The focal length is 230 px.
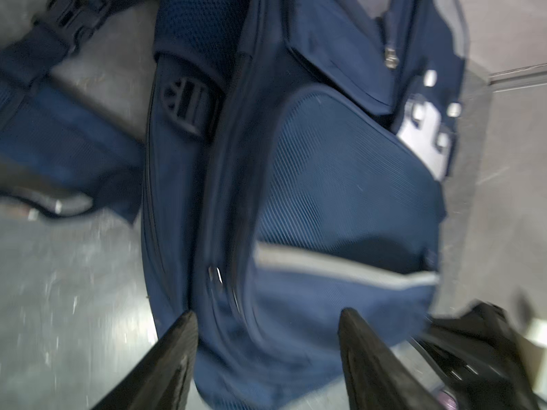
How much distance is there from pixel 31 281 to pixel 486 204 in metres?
0.903

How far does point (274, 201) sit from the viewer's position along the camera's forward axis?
130mm

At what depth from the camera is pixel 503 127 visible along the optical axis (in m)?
0.604

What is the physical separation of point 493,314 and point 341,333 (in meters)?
0.242

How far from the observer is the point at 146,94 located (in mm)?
189

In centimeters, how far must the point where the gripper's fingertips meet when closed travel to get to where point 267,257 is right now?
3.9

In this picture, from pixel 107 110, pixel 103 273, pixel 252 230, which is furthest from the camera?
pixel 103 273

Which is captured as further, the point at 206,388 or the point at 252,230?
the point at 206,388

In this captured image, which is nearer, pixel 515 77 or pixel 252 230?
pixel 252 230

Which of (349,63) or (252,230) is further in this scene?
(349,63)

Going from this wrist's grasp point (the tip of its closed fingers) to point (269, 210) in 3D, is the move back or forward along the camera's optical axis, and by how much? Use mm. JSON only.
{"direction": "forward", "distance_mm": 32}

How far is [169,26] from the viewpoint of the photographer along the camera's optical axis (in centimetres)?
13.8

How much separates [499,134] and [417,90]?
2.020ft

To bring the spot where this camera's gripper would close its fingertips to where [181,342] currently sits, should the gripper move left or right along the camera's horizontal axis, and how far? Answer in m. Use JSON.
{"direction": "left", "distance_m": 0.028}

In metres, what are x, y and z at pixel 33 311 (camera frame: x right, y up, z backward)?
(-0.187, -0.077, -0.177)

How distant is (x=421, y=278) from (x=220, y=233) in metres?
0.208

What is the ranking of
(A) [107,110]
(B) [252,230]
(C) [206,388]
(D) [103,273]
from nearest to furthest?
1. (B) [252,230]
2. (C) [206,388]
3. (A) [107,110]
4. (D) [103,273]

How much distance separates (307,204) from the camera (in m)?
0.144

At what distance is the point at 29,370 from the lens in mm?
182

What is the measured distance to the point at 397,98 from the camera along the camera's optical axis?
0.672 feet

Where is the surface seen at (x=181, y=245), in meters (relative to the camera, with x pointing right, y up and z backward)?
(-0.054, -0.022, -0.135)

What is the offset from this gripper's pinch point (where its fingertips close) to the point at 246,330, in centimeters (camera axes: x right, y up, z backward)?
(-1.3, -2.0, -3.9)

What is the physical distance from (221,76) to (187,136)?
0.148ft

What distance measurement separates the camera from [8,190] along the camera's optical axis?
0.512 feet

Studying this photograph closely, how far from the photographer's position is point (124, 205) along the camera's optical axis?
0.189m

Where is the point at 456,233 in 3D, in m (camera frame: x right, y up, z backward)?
(0.465, -0.068, -0.600)

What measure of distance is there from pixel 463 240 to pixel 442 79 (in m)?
0.555
